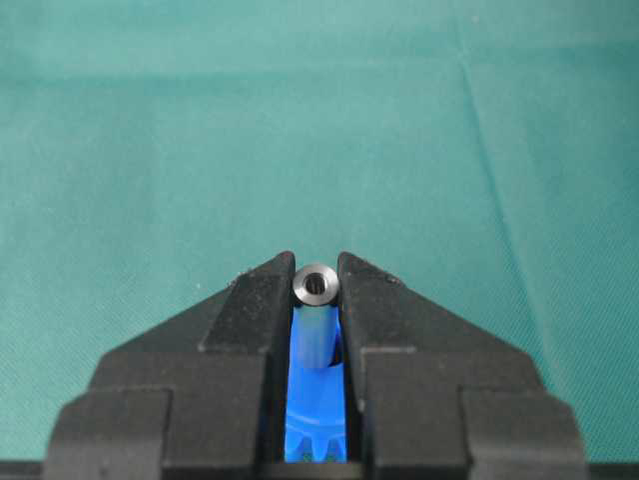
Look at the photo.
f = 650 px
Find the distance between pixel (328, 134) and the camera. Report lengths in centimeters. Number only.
30.2
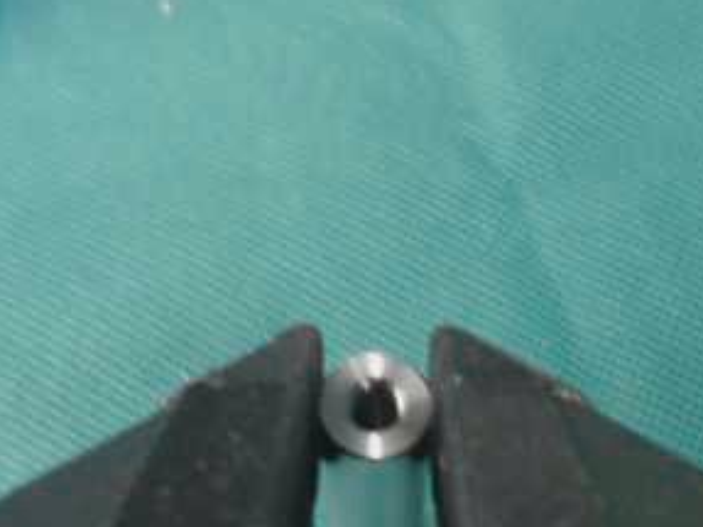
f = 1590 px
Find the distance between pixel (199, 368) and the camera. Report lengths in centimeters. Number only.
21.4
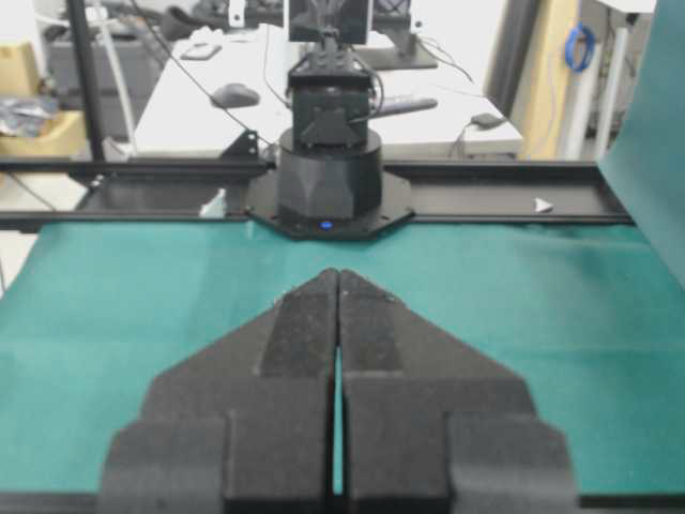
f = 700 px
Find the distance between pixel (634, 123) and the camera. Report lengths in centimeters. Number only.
75.5
